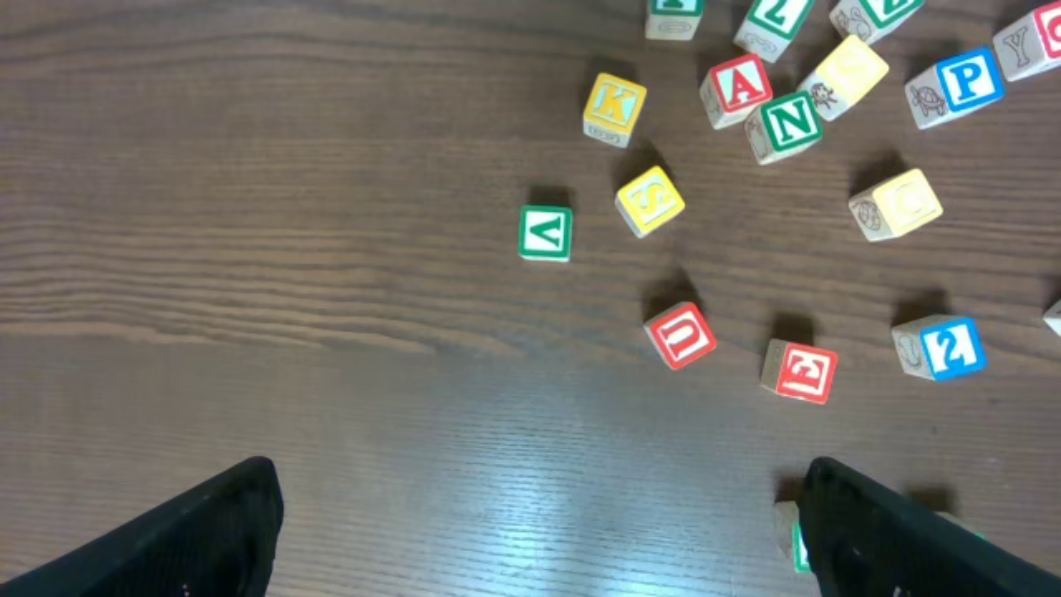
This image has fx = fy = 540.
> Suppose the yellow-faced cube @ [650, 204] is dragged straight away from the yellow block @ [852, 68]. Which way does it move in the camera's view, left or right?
Left.
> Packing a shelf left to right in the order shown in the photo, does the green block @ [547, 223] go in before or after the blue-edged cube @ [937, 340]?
Before.
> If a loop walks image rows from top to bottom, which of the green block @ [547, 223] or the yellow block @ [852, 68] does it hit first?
The yellow block.
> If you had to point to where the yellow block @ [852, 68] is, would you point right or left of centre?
Right.
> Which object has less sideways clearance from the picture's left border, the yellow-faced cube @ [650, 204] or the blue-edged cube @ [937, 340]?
The yellow-faced cube.
